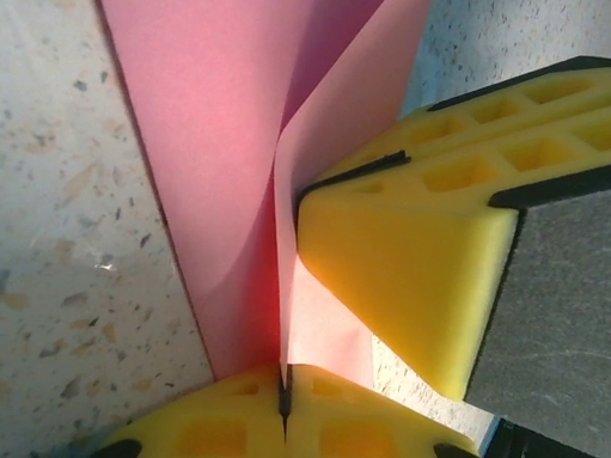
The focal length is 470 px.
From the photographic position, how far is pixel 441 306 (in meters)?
0.071

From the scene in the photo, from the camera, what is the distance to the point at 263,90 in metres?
0.076

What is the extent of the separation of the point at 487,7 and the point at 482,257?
0.123m

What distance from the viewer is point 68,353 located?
0.059 metres

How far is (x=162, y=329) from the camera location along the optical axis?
71mm

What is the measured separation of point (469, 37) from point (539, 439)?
12.23 inches

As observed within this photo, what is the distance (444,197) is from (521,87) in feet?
0.150

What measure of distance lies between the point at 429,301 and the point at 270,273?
1.17 inches

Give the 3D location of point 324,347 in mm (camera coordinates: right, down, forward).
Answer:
(4, 27, 106)

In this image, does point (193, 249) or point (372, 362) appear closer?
point (193, 249)

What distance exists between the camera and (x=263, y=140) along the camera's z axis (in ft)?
0.256

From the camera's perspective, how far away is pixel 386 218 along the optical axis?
0.073 metres

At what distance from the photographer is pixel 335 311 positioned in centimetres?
10.7

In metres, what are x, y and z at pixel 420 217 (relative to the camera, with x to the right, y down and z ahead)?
(0.016, -0.002, 0.068)

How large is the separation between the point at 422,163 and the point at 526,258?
26mm

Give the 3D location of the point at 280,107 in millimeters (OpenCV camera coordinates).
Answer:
(-4, -21, 79)

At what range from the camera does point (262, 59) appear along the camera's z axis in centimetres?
7.4

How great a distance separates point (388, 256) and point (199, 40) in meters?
0.043

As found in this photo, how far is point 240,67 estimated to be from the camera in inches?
2.79

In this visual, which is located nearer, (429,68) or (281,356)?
(281,356)

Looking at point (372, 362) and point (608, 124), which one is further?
point (372, 362)
